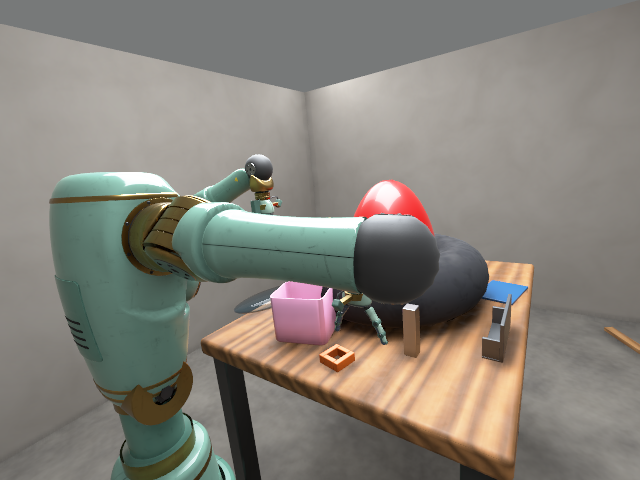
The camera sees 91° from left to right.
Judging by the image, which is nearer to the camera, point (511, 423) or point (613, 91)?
point (511, 423)

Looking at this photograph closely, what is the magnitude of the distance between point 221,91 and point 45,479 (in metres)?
2.465

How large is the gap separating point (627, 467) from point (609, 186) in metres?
1.666

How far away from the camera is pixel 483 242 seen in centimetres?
258.3

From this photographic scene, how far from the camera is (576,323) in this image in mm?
2209

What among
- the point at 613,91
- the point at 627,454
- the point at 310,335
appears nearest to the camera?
the point at 310,335

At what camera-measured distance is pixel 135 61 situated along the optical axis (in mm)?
1895

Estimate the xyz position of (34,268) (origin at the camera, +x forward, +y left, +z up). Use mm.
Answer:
(1564, 1424, -142)

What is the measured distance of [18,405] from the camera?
1.542 metres

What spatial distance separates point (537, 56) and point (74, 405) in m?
3.574

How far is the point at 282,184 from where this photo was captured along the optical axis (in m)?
3.017

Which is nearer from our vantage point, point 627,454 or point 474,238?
point 627,454

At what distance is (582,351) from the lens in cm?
190.5

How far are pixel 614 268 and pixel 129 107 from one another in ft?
10.901

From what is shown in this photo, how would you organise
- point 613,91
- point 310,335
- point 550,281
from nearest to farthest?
point 310,335, point 613,91, point 550,281

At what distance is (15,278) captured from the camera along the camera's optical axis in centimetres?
150.9

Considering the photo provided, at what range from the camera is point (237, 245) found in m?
0.332

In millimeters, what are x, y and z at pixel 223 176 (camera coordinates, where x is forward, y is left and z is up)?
(2458, 756, 497)

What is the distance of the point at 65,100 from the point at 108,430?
68.28 inches

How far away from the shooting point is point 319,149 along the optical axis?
3272 mm

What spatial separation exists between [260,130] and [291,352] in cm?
236.0

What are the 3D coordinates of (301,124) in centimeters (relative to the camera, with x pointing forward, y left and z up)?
(320.4, 18.9, 117.9)

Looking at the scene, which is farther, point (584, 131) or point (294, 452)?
point (584, 131)
